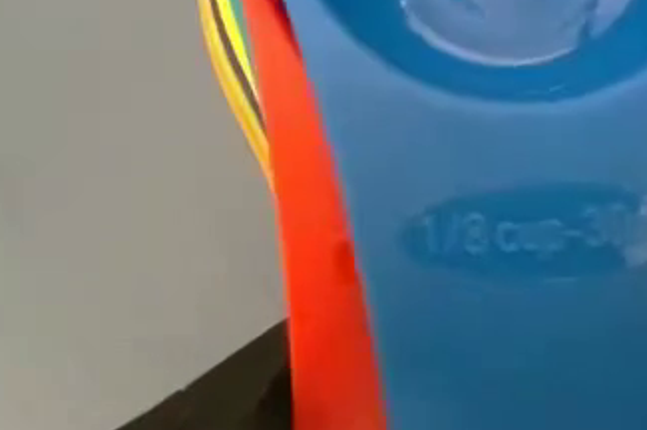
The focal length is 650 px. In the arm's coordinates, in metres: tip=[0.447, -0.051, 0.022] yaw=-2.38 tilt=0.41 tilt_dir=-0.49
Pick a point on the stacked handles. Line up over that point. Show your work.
Stacked handles: at (546, 357)
Going straight down, the gripper lands at: (451, 335)
Error right in the picture ~ 0.013 m
Error up in the picture ~ 0.002 m
Picture right, in the arm's axes = (cos(yaw), sin(yaw)) = (cos(-2.38), sin(-2.38)) = (-0.724, -0.690)
Picture up, in the arm's axes = (-sin(yaw), cos(yaw)) = (0.690, -0.724)
Move = error right * picture right + error up * picture up = 0.013 * (-0.724, -0.690) + 0.002 * (0.690, -0.724) = (-0.008, -0.010) m
New position = tip + move = (0.447, -0.051) + (-0.008, -0.010) = (0.439, -0.061) m
Length of the move = sqrt((-0.008)**2 + (-0.010)**2) = 0.013 m
Lined up before the move (within 0.02 m)? 0.013 < 0.02, so yes
